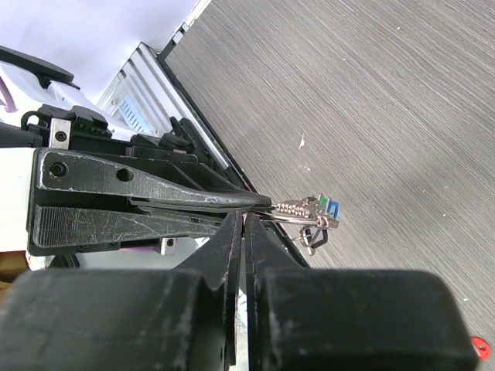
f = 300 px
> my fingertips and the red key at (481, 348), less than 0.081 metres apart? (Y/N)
N
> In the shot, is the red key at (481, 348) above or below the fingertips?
below
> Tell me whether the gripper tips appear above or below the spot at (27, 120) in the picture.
below
